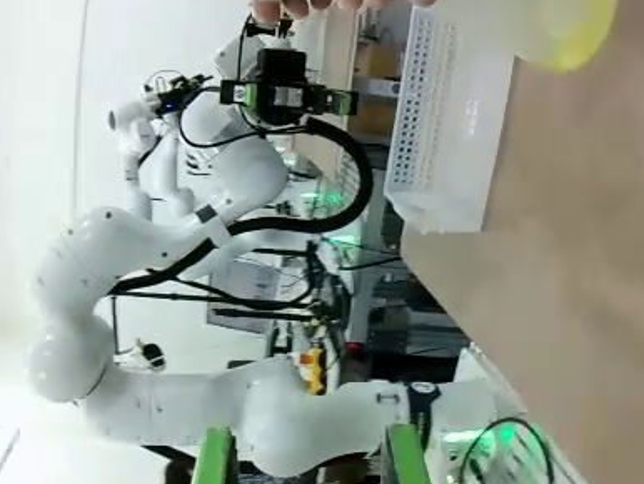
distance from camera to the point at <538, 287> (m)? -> 0.586m from the camera.
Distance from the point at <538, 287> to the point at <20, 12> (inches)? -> roughly 183.4in
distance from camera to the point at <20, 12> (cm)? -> Its depth is about 403.8cm.
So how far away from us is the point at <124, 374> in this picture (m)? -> I'd estimate 0.828m.
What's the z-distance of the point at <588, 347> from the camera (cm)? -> Roughly 48.9cm.
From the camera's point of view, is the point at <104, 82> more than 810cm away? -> nope
